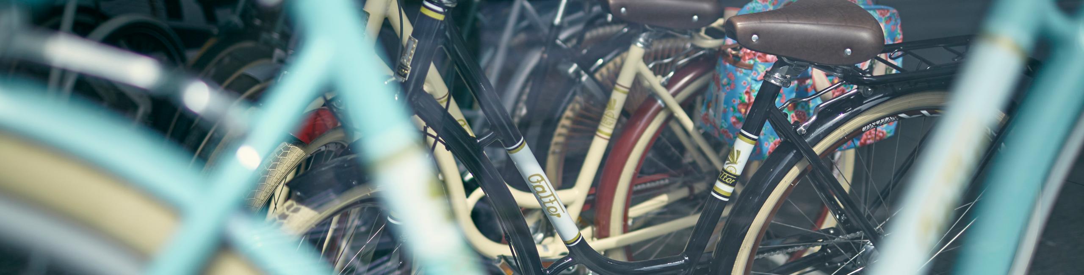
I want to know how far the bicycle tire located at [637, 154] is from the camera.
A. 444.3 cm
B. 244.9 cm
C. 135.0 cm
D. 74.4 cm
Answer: C.
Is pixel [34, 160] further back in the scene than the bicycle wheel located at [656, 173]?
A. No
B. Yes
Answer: A.
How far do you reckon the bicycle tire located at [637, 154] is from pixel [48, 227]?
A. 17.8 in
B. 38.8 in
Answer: B.
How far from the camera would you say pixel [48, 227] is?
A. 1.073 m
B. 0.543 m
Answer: B.
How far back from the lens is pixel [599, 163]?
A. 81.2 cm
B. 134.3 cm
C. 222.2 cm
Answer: B.
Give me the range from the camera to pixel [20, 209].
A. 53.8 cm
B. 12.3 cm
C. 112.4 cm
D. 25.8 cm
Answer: A.
